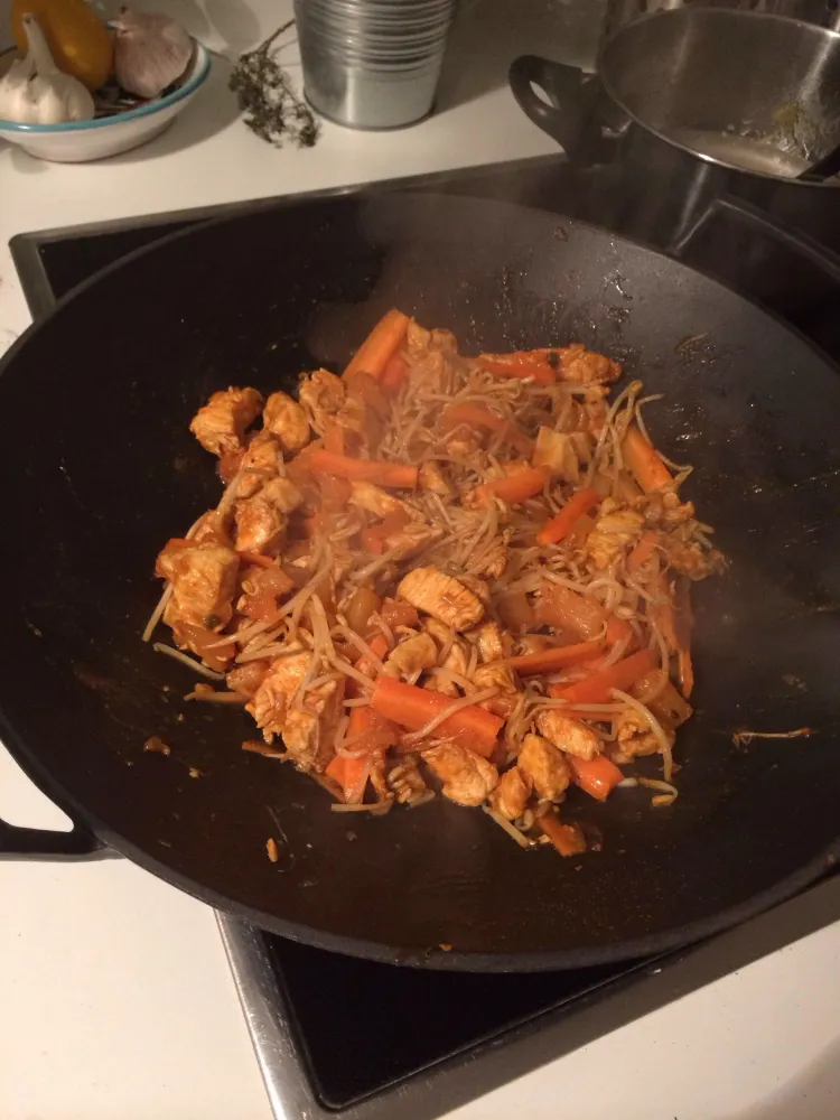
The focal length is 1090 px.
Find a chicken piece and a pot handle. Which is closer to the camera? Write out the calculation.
Chicken piece: at (302, 719), depth: about 43.7 cm
Pot handle: at (561, 106), depth: about 58.2 cm
Comparison: 43.7 < 58.2
Closer to the camera: chicken piece
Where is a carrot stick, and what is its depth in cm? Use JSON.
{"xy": [430, 707], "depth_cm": 44.6}
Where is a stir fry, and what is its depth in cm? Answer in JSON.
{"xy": [444, 579], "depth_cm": 47.2}
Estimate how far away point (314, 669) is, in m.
0.45
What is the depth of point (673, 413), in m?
0.54
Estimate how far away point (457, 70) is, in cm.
71.5
